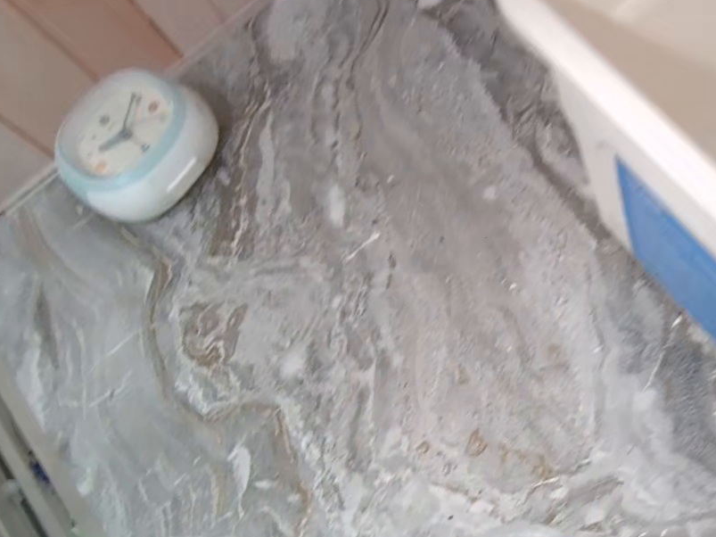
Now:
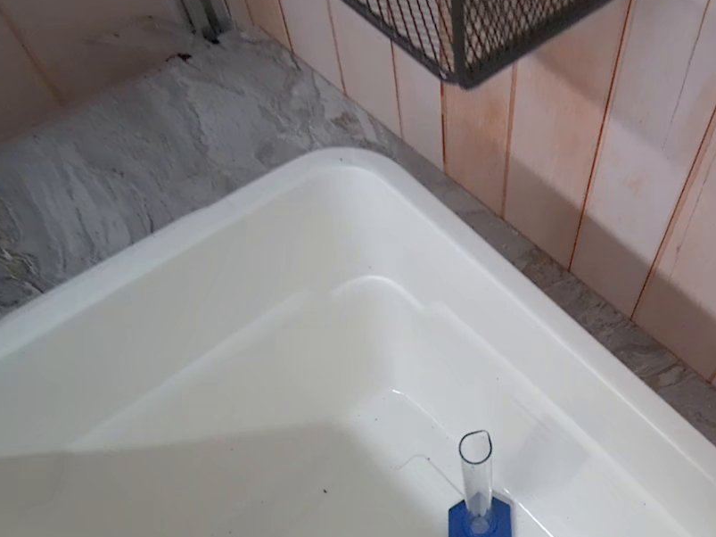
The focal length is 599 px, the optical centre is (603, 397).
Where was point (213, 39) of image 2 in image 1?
out of view
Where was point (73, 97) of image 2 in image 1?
out of view
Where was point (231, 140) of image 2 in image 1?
out of view
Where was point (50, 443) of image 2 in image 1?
out of view
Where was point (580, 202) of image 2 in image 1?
out of view
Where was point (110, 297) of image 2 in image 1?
out of view
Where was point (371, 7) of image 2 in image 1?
out of view
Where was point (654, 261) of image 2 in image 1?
out of view
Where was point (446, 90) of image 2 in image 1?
out of view
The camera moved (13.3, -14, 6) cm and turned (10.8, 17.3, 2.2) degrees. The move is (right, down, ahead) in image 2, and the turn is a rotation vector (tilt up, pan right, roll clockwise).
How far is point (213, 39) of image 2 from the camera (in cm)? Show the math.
Same point in image 1: out of view, so can't triangulate
Depth by eye: about 56.6 cm
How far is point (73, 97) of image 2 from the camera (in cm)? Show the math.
Same point in image 1: out of view, so can't triangulate
Depth by eye: about 52.9 cm
